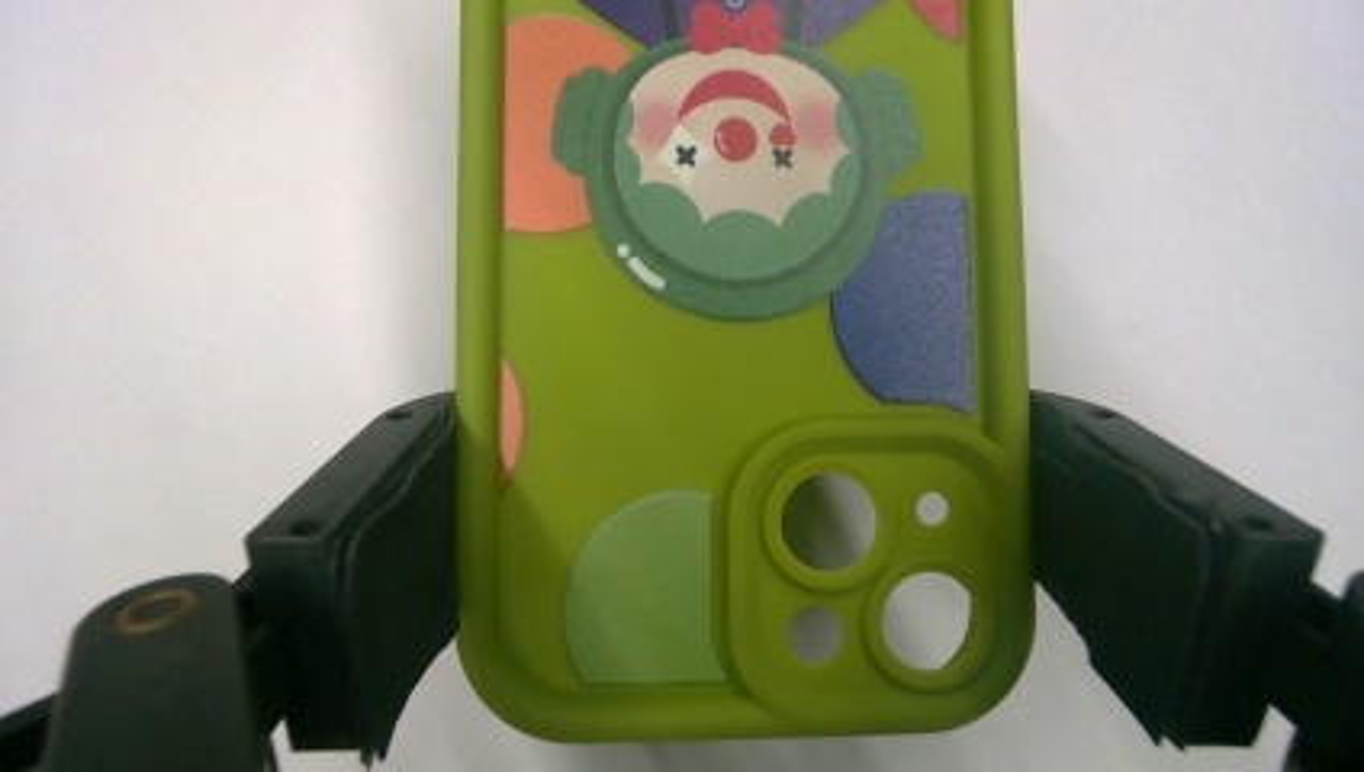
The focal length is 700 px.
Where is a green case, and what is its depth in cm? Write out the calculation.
Pixel: (744, 361)
Endpoints: (458, 369), (1024, 369)
Size in pixels = 1024 - 458 = 566 px
Real size ≈ 6.6 cm
Distance = focal length · real size / size in pixels = 700 · 6.6 / 566 = 8.2 cm
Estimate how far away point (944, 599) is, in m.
0.128
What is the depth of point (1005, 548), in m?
0.082
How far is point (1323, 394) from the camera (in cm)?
14.6
